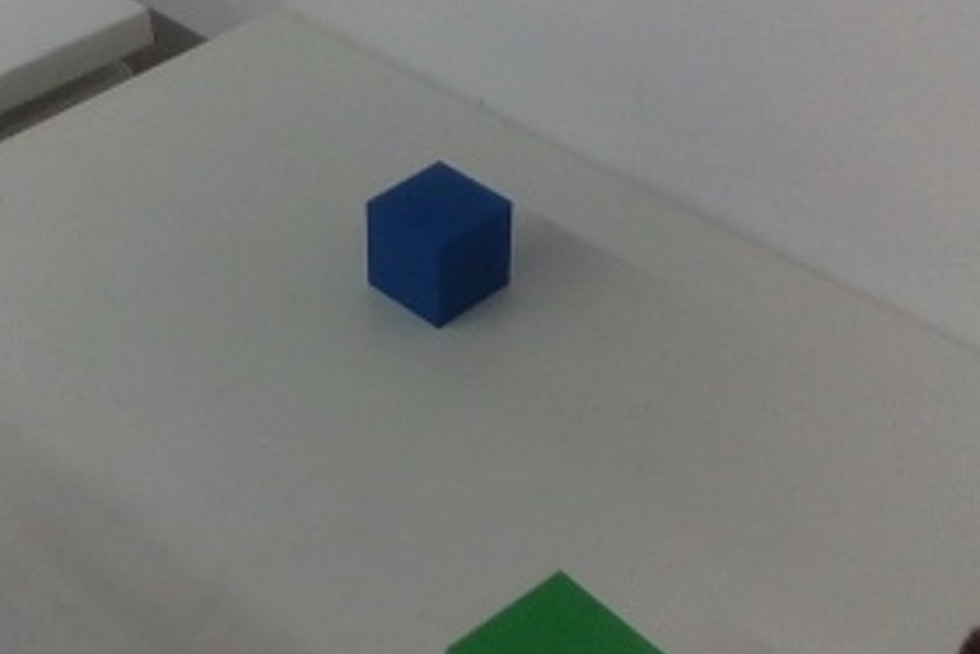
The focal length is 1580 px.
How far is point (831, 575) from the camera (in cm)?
64.9
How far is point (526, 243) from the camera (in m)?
0.821
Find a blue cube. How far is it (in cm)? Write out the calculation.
Location: (442, 222)
Opposite edges: (439, 166), (439, 323)
Span in the image = 323 − 166 = 157 px
Physical span ≈ 7.7 cm
Depth = focal length × physical span / span in the image = 1580 × 7.7 / 157 = 77.5 cm
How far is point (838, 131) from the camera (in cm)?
73.9
